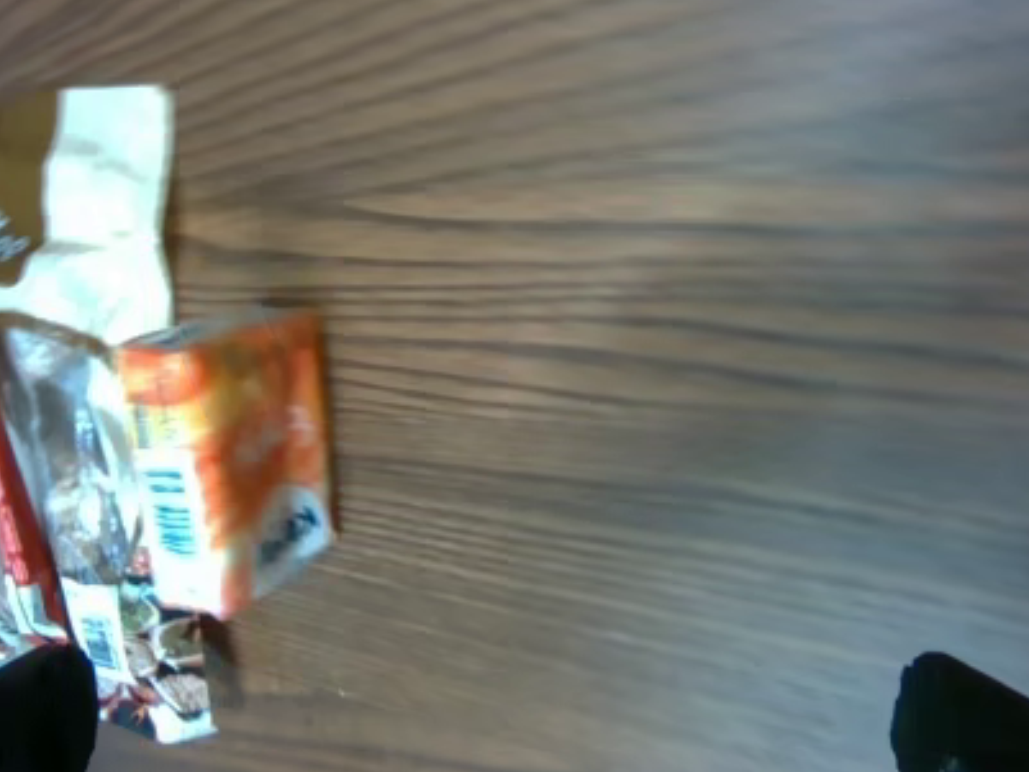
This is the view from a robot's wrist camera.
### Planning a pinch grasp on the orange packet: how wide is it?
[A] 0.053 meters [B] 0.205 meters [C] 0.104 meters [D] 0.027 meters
A

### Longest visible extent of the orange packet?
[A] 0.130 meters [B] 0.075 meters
B

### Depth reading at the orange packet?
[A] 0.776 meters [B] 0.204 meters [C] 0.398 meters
B

